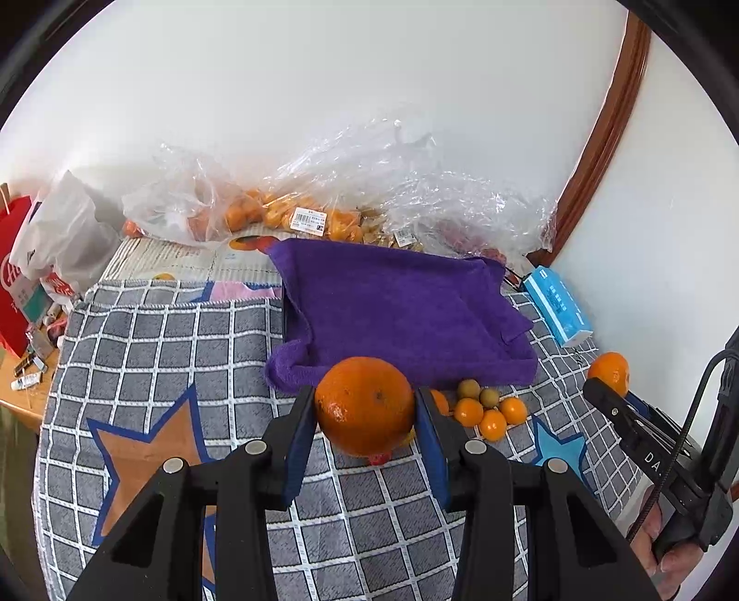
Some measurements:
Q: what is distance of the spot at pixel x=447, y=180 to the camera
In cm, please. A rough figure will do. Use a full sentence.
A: The range from the camera to the spot at pixel x=447, y=180 is 39 cm.
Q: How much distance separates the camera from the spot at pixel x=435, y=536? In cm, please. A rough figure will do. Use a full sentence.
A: The spot at pixel x=435, y=536 appears at a camera distance of 19 cm.
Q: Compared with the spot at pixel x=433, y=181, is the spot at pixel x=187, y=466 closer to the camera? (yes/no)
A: Yes
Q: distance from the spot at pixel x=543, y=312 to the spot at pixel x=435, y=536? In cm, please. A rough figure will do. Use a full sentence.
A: As the crow flies, the spot at pixel x=543, y=312 to the spot at pixel x=435, y=536 is 44 cm.
